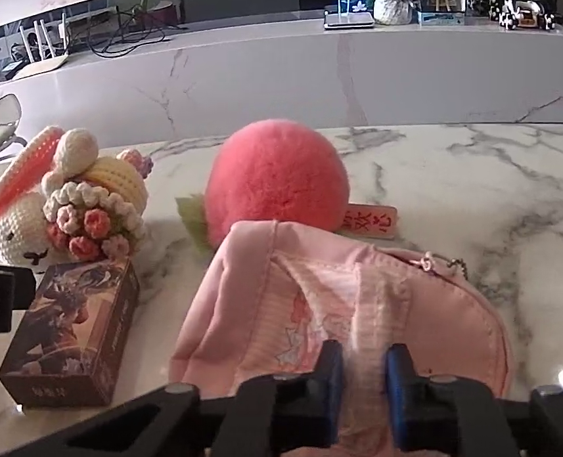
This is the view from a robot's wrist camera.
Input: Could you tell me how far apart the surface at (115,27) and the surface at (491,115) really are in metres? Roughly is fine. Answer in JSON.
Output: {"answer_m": 1.3}
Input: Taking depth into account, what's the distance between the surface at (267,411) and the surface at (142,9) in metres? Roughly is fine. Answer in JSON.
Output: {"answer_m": 1.8}
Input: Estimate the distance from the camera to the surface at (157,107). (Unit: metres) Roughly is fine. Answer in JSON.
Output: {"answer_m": 1.5}
